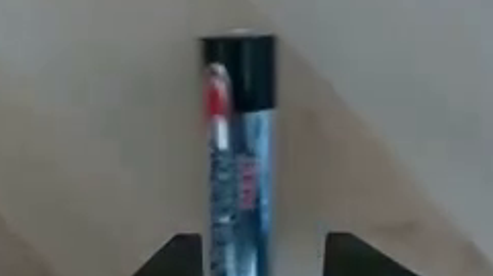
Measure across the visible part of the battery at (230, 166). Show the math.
Physical size ~ 1.2 cm
Edges: (209, 166), (271, 166)
Size in the image = 271 - 209 = 62 px
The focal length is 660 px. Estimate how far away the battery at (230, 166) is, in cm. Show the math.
Distance = focal length * physical size / size in the image = 660 * 1.2 / 62 = 12.8 cm
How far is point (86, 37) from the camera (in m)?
0.13
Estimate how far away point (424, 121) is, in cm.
12.8
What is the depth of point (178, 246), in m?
0.10
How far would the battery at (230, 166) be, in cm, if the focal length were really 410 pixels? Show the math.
Distance = focal length * physical size / size in the image = 410 * 1.2 / 62 = 7.9 cm
